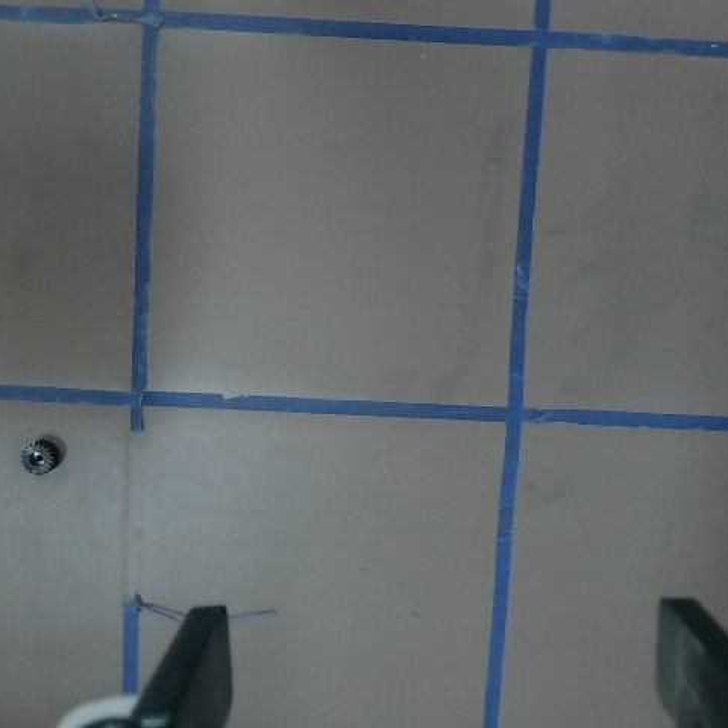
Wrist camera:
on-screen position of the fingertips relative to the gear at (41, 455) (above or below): below
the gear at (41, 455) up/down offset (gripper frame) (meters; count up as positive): -0.03
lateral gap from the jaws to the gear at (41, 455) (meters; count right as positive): -0.24
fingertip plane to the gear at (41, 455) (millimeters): 292
